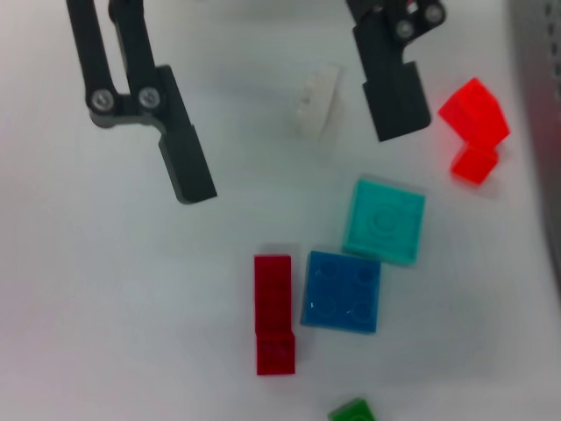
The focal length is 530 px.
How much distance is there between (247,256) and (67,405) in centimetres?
9.2

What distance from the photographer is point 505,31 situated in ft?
0.926

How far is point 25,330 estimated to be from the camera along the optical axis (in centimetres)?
21.5

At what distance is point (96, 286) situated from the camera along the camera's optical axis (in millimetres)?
223

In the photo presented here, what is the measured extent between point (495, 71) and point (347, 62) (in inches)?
3.06

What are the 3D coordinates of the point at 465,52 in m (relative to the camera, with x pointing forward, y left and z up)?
(0.277, -0.093, 0.083)

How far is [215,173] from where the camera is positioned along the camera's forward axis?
24.3 centimetres

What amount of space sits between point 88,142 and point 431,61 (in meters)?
0.172

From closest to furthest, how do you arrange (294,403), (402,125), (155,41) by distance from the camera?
(402,125) → (294,403) → (155,41)

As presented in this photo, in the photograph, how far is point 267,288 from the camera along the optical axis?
22.0 cm

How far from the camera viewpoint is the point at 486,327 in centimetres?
23.8

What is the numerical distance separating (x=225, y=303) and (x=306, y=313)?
0.035 meters

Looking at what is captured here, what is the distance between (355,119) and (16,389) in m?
0.187

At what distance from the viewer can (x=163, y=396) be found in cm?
21.4

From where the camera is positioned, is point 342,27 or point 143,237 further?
point 342,27

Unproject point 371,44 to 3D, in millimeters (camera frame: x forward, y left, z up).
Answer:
(151, -24, 48)

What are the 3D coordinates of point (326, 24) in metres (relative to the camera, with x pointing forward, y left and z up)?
(0.272, -0.021, 0.096)

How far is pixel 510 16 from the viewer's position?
280 millimetres

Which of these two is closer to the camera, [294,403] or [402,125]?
[402,125]

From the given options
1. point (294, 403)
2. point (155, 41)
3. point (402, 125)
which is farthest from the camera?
point (155, 41)

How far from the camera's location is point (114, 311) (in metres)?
0.221

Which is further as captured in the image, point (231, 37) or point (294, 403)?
point (231, 37)

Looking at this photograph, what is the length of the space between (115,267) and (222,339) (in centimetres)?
5.5
